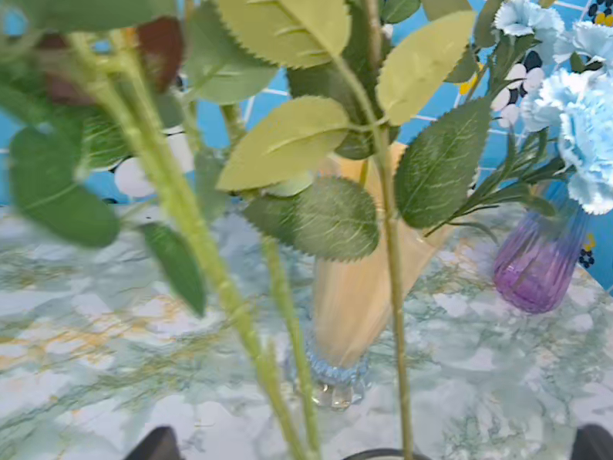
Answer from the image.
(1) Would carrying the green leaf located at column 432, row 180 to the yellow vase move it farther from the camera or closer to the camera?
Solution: farther
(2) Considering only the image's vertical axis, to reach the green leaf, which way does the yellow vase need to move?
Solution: up
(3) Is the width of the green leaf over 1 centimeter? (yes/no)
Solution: Yes
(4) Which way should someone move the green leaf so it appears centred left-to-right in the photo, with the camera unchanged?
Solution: left
